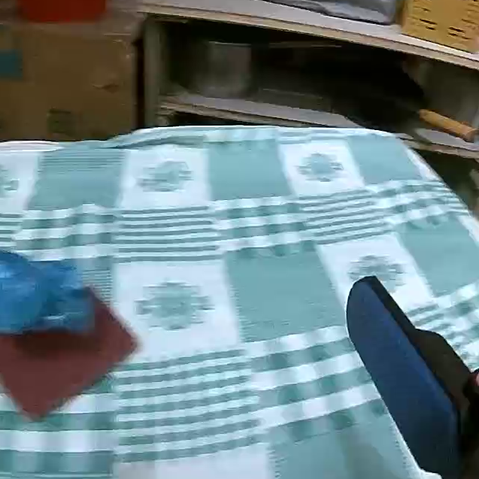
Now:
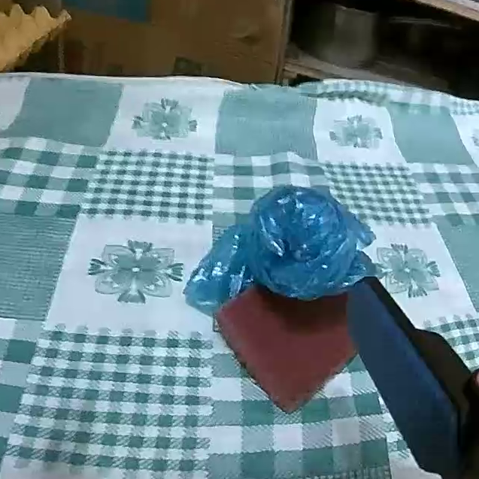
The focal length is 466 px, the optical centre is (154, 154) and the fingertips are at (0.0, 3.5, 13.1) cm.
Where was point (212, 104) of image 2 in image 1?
[31, 165]
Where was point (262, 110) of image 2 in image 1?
[74, 166]
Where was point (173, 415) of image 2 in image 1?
out of view
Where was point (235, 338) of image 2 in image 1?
out of view
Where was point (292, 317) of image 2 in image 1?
[30, 347]
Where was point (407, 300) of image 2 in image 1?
[164, 332]
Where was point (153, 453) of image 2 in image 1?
out of view
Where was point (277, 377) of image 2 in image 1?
[16, 394]
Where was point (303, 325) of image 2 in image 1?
[40, 354]
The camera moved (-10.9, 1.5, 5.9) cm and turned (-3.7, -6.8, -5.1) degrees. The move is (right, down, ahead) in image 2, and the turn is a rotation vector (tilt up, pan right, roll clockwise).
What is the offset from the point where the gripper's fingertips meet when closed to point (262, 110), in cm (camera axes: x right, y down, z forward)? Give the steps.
Match in image 1: (74, 166)
Lens distortion: small
Without the rotation = (74, 166) rotated by (3.7, 6.8, 5.1) degrees = (131, 131)
Shift in x = 131 - 262 = -131 px
Pixels from centre = 131 - 154 = -23 px
Depth = (focal length · move right - pixels from centre · move ahead) / shift = (466 · (-10.9) - (-23) · 5.9) / (-131) = (-5079.4 - (-135.7)) / (-131) = -4943.7 / (-131) = 37.7 cm
Right of the camera ≈ 8.9 cm
Down from the camera ≈ -3.6 cm
Offset = (right, down, depth) - fingertips = (8.9, -3.6, 37.7) - (0.0, 3.5, 13.1) = (8.9, -7.1, 24.6) cm
Between the fingers? no
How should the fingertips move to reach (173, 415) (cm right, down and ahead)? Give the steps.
Match in image 1: out of view, so can't triangulate
Depth ≈ 17.0 cm
Right of the camera ≈ 0.8 cm
Down from the camera ≈ 10.7 cm
Offset = (right, down, depth) - fingertips = (0.8, 10.7, 17.0) - (0.0, 3.5, 13.1) = (0.8, 7.2, 3.9) cm
Between the fingers? no
